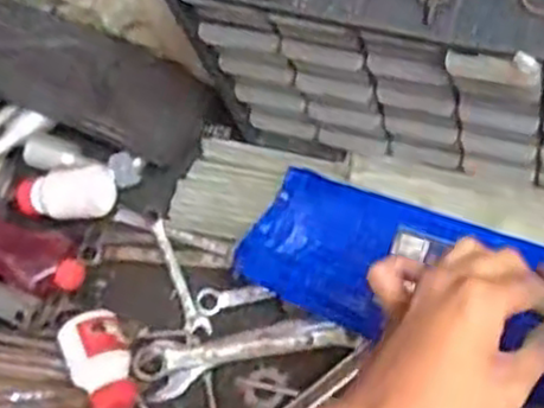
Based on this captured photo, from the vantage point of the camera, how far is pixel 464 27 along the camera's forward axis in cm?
45.1

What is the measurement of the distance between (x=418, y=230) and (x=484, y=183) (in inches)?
2.32

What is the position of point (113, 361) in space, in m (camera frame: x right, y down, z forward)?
(-0.105, 0.107, 0.595)

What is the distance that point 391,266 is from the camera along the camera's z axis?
1.493 feet

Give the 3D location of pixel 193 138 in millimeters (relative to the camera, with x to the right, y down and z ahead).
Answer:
(-59, -52, 675)

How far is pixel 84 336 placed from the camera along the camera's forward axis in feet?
1.948

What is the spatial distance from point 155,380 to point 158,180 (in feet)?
0.507

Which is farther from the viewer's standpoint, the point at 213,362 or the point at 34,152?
the point at 34,152

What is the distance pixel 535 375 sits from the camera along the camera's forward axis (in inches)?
15.98

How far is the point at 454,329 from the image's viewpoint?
0.391m

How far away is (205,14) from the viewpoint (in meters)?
0.526

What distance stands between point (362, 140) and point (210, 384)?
0.208m

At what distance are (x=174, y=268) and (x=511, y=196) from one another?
0.845 feet

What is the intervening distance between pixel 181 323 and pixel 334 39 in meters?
0.260

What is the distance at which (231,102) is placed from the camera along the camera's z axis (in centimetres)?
61.4

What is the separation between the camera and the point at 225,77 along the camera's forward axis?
58.7 centimetres

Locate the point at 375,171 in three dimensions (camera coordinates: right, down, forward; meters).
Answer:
(0.078, -0.024, 0.616)

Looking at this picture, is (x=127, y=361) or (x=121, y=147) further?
(x=121, y=147)

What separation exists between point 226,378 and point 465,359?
0.858ft

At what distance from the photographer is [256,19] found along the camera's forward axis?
1.663 ft

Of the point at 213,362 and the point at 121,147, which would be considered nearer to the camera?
the point at 213,362
